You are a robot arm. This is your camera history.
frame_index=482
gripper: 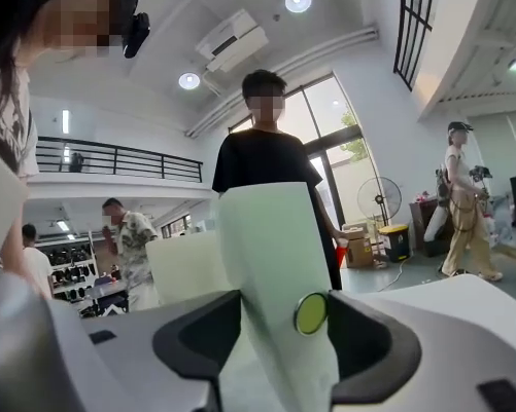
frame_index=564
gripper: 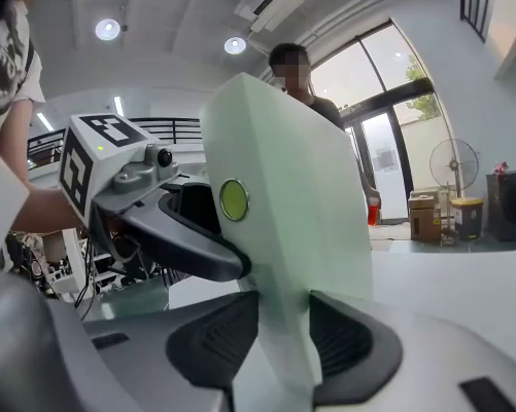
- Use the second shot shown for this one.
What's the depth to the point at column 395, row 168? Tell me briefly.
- 2.24 metres.
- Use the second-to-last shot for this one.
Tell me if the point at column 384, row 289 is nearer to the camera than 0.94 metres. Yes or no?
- no
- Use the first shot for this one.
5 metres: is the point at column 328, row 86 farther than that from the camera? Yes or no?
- no
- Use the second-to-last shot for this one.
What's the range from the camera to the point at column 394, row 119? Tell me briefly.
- Around 2.12 metres.
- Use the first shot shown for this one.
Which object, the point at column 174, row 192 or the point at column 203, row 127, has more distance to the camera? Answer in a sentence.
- The more distant is the point at column 203, row 127.
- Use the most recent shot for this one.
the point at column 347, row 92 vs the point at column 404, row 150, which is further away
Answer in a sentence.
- That would be the point at column 347, row 92.
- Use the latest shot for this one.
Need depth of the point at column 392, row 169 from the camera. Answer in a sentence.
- The depth is 2.31 metres.
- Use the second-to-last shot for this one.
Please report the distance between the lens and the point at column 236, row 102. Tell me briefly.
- Looks like 4.01 metres.
